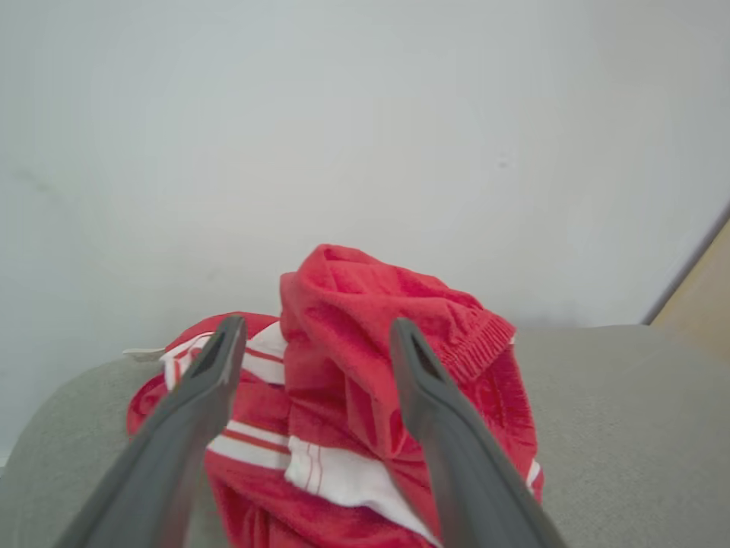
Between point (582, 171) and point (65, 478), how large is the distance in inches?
27.93

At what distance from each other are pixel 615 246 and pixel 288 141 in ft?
2.185

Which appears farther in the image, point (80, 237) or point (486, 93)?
point (486, 93)

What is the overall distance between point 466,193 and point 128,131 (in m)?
0.399

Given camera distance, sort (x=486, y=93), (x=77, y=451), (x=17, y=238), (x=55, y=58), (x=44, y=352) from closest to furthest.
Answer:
(x=77, y=451) < (x=55, y=58) < (x=17, y=238) < (x=44, y=352) < (x=486, y=93)

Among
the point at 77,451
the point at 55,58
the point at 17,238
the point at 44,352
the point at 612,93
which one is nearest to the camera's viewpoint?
the point at 77,451

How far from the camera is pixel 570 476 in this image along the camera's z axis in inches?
10.49

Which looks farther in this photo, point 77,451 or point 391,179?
point 391,179

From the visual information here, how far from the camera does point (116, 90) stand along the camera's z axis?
0.959 ft

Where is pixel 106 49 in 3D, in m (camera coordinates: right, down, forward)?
(-0.204, -0.179, 0.278)

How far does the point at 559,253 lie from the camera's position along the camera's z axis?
0.677m

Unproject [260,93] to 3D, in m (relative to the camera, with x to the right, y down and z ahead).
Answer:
(-0.099, -0.168, 0.347)

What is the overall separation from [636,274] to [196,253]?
893 millimetres

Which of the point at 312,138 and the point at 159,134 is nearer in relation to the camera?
the point at 159,134

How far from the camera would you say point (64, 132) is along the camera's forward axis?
0.287 metres

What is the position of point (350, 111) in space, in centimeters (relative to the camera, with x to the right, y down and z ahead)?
(-1.7, -16.7, 39.5)

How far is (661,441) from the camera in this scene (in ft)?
1.113

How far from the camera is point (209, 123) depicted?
0.338 metres

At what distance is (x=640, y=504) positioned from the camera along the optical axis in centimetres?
26.0

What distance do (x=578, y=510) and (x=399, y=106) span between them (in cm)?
39.1

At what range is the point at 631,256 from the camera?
0.797 meters

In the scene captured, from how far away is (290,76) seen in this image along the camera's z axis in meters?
0.352

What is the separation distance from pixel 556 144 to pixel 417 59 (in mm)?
257
